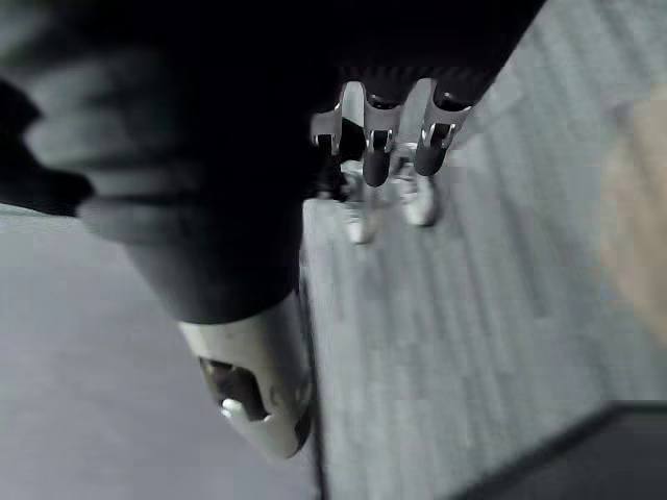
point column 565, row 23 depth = 24 inches.
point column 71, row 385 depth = 35 inches.
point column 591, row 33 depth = 22 inches.
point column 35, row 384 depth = 34 inches.
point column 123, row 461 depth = 35 inches.
